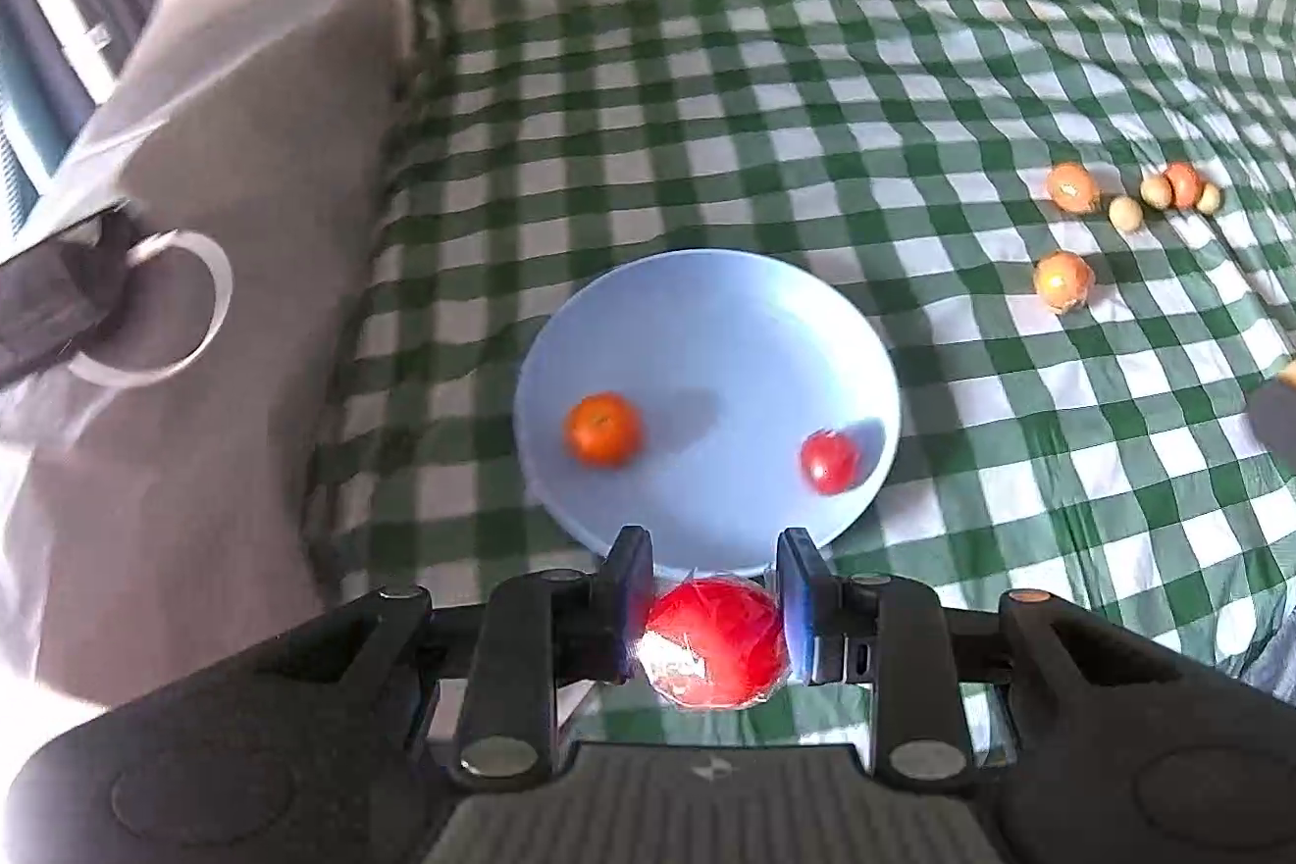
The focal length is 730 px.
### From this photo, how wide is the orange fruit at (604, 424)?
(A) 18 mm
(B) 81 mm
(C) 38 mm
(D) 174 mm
(C) 38 mm

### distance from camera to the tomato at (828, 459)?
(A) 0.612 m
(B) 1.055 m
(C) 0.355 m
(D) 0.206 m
(C) 0.355 m

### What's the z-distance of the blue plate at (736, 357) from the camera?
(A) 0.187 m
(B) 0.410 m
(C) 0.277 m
(B) 0.410 m

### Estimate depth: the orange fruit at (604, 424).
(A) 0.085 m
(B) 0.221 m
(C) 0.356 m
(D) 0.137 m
(C) 0.356 m

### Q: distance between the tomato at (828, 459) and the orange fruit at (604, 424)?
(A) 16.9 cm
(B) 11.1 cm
(B) 11.1 cm

